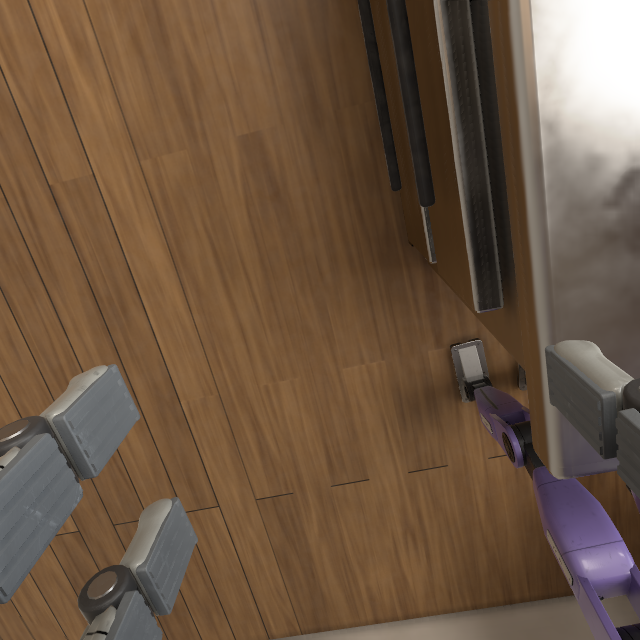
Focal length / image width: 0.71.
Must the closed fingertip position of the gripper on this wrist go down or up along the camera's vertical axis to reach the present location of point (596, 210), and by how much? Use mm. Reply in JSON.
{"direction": "up", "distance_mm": 132}

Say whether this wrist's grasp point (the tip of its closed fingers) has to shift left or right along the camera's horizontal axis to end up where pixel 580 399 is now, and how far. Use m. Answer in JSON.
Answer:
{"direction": "right", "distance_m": 0.061}

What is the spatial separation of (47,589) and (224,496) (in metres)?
0.89

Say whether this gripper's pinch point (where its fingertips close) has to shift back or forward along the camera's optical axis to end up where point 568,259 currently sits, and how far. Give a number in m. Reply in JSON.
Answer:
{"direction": "forward", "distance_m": 0.287}

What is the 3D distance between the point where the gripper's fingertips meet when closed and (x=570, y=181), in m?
0.38

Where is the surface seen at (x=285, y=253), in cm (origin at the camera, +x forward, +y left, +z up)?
(138.3, 10.3, 19.9)

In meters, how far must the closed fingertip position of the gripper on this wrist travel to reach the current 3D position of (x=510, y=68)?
0.39

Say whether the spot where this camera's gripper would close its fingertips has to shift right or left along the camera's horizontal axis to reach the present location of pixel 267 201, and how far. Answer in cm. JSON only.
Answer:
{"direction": "left", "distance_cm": 16.0}

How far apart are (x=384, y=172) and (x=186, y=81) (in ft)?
1.93

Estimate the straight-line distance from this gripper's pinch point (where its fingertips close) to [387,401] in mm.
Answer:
1425

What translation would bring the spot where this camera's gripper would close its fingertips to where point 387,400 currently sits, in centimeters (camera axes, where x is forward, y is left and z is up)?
(138.6, -21.6, -23.6)

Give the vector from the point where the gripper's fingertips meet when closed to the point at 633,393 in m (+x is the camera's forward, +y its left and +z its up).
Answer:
(-0.042, -0.066, 0.014)

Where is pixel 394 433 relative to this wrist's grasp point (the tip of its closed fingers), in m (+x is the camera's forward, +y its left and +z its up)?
(1.427, -0.246, -0.356)

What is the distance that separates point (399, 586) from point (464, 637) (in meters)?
0.29

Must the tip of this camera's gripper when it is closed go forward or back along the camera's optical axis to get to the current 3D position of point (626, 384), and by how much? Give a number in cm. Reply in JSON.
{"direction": "back", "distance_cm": 3.7}

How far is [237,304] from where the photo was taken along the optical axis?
1.44 m

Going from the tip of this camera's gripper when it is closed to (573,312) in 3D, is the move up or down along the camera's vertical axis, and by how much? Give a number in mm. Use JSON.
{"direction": "up", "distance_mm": 39}

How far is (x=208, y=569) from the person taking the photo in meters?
1.80

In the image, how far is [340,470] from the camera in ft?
5.36

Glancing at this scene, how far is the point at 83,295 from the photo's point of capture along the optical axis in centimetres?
144.3
